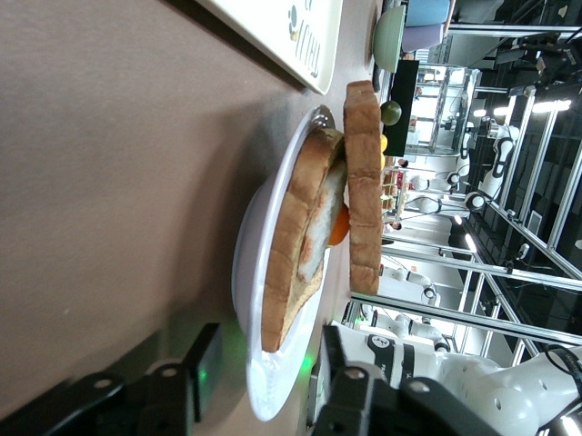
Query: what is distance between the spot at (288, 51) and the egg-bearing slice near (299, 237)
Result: About 13.6 cm.
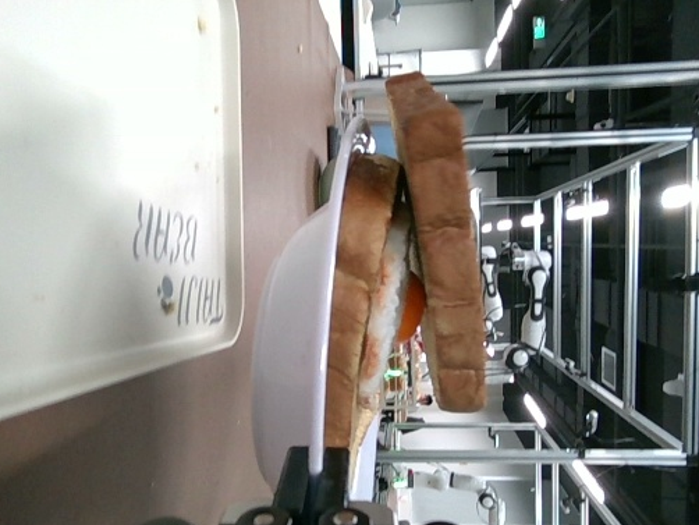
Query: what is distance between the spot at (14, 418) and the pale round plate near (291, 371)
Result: About 9.9 cm.
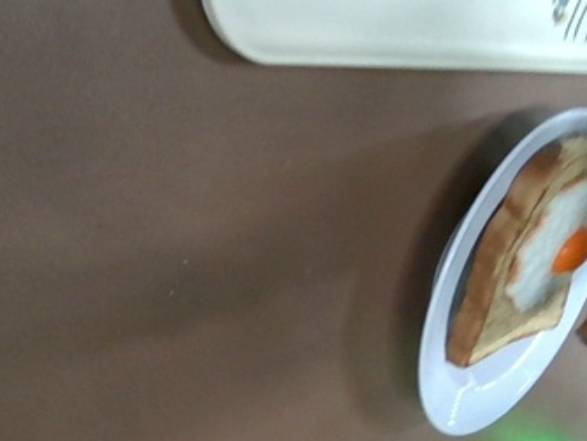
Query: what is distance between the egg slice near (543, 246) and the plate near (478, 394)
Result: About 11.6 cm.
